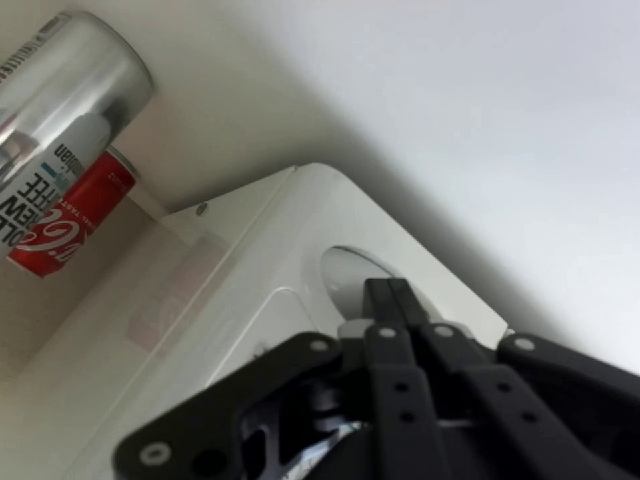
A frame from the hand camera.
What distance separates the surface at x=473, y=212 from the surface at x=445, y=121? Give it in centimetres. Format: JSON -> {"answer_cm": 4}
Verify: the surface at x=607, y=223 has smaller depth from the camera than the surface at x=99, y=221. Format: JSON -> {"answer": true}
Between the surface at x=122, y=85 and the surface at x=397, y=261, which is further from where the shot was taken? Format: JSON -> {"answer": "surface at x=122, y=85"}
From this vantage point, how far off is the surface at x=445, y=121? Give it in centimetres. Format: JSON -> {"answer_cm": 15}
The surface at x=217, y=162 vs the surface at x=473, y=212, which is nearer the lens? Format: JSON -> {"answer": "surface at x=473, y=212"}
